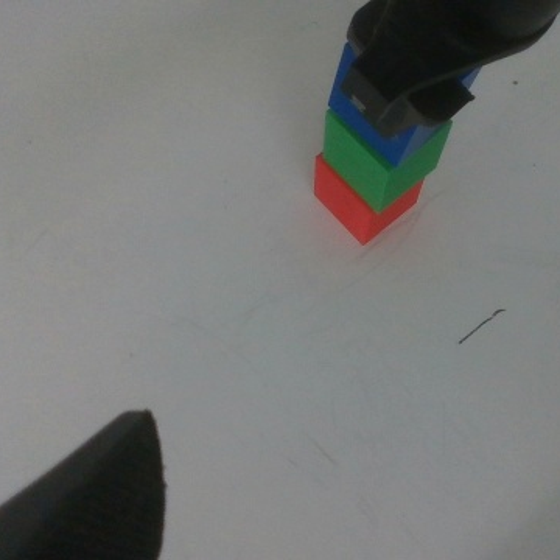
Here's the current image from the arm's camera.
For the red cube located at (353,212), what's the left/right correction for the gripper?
0.2 inches left.
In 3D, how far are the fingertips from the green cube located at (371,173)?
Approx. 10.4 inches.
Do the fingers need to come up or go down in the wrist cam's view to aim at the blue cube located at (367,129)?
Up.
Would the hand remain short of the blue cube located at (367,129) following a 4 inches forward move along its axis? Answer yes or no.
Yes.
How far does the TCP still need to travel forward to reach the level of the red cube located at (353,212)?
Approx. 12.2 inches.
